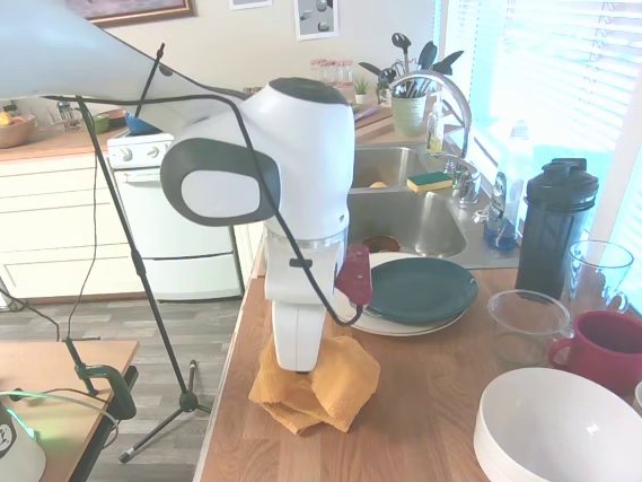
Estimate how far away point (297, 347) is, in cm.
42.2
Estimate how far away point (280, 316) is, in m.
0.413
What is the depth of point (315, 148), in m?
0.368
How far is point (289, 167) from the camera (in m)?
0.379
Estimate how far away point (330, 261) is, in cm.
41.9
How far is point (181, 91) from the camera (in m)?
0.460
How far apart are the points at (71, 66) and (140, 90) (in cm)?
6.8
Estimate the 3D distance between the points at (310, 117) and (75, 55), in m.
0.227
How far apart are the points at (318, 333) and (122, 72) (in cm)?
32.2
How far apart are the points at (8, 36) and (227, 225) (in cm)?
22.2
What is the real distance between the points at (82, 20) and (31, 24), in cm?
6.2
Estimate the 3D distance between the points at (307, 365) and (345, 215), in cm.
15.1
